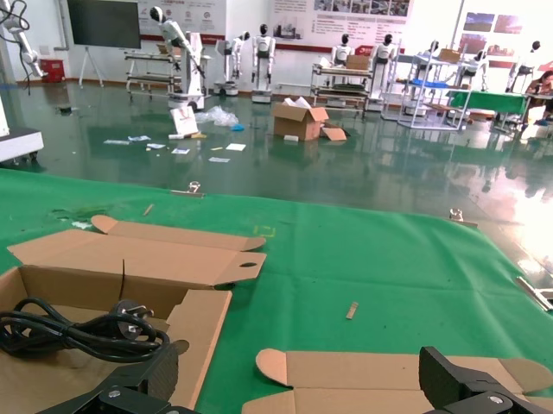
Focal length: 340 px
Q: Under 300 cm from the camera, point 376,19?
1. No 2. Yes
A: 1
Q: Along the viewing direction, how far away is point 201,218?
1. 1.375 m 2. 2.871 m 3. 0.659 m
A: 3
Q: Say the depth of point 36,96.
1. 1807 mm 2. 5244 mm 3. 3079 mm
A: 2
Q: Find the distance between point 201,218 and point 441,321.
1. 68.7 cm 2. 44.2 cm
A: 2
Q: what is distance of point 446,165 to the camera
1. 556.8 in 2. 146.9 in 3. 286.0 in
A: 2
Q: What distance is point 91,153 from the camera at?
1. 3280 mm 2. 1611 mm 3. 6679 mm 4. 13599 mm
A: 1
